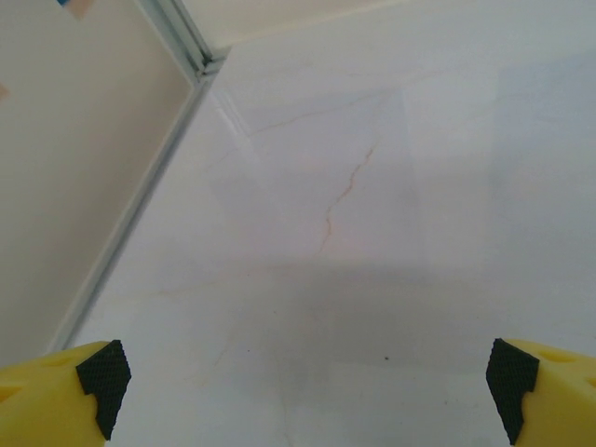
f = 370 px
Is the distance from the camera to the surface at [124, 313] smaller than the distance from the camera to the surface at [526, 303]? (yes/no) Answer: No
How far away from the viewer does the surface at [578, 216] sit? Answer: 19.8 centimeters
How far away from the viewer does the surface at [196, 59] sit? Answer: 51.8 centimeters
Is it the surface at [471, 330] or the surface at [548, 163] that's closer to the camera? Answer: The surface at [471, 330]
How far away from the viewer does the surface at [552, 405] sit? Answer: 7.1 centimeters
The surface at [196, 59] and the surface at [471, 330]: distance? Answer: 49.8 centimeters
